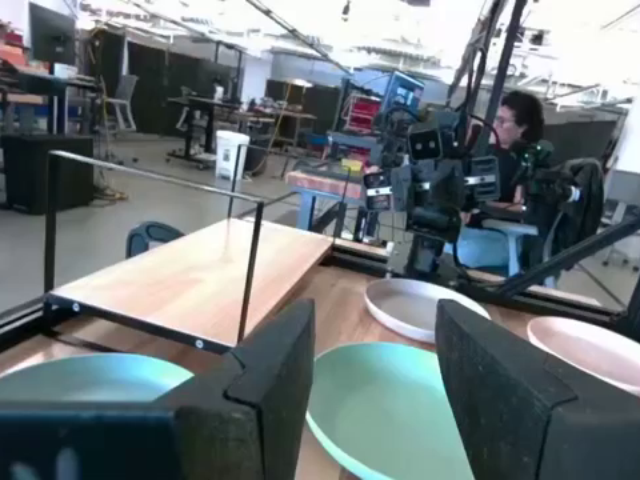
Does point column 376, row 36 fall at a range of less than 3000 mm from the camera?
No

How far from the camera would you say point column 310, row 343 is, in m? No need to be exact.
Around 0.09 m

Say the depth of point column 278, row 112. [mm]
Around 4921 mm

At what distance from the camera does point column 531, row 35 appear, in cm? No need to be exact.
Around 421 cm

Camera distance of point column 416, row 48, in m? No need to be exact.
Around 4.66 m

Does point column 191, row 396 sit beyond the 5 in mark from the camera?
No

